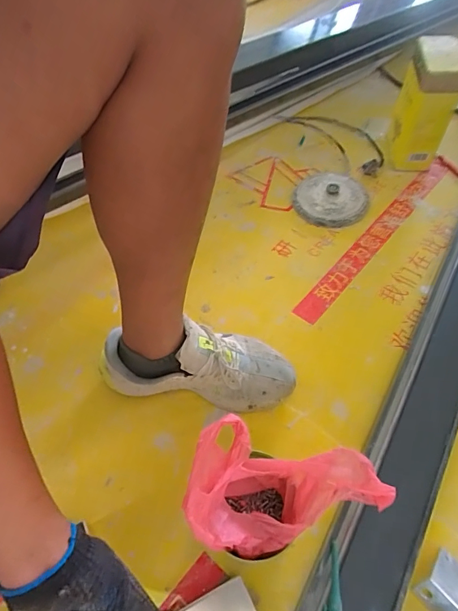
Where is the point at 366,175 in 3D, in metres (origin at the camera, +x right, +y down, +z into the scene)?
(0.276, -0.262, 0.815)

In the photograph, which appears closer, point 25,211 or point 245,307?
point 25,211

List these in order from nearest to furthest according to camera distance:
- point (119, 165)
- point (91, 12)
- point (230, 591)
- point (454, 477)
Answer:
point (91, 12) → point (119, 165) → point (230, 591) → point (454, 477)

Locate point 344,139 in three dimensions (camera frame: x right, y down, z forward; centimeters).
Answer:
(25.3, -36.7, 89.6)

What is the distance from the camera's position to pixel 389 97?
3.047 feet

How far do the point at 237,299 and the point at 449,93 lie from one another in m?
0.492

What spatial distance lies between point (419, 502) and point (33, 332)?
0.631 metres

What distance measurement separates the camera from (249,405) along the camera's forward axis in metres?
0.579

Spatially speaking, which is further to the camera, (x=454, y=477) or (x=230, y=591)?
(x=454, y=477)

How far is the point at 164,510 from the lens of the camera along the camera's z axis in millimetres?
529

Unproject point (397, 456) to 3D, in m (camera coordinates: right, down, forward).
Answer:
(0.214, 0.193, 0.509)

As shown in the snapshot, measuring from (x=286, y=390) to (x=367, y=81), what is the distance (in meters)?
0.764

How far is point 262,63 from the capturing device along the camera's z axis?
2.560 ft

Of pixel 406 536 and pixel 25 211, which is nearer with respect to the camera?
pixel 25 211

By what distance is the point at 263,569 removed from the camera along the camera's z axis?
48.4cm

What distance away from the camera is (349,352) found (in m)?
0.630

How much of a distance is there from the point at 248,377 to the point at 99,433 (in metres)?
0.237

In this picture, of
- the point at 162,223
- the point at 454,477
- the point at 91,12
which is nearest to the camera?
the point at 91,12

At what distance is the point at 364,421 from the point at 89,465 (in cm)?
40.1

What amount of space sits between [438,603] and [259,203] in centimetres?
68.9

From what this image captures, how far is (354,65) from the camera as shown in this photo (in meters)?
0.817

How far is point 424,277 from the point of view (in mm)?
689

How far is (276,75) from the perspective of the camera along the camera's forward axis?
79.4 cm
